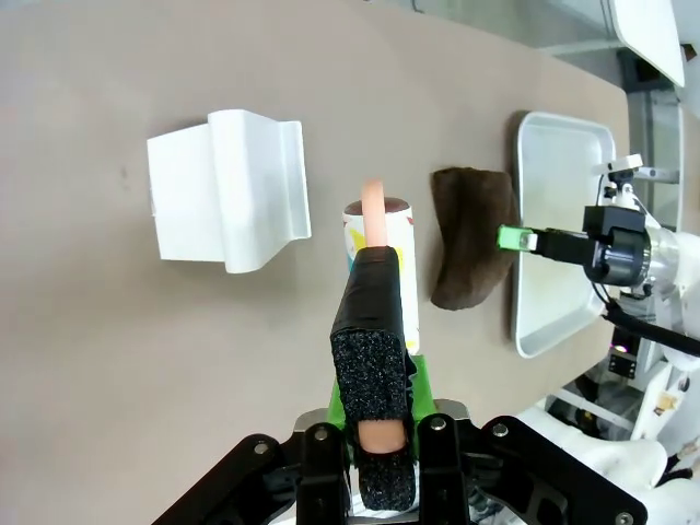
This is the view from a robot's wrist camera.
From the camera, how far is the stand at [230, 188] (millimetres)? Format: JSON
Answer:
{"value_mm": 243}
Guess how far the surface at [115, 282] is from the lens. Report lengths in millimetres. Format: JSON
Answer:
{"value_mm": 295}
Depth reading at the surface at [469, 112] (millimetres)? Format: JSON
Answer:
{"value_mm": 444}
